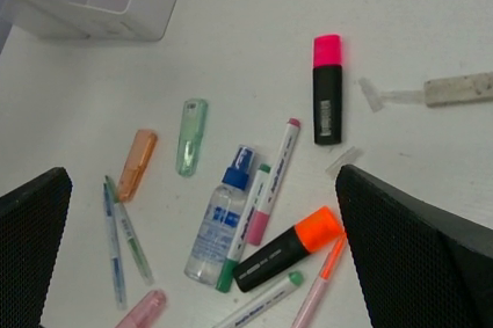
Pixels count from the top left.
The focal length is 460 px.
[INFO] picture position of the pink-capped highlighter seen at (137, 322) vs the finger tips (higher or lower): lower
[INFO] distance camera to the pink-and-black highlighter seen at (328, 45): 42.5 cm
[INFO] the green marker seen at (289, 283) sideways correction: right: 6.9 cm
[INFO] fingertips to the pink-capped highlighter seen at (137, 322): 35.7 cm
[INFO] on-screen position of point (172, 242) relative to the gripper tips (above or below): below
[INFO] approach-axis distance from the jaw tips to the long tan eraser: 15.2 cm
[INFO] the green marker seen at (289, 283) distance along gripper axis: 4.8 cm
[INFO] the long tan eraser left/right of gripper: right
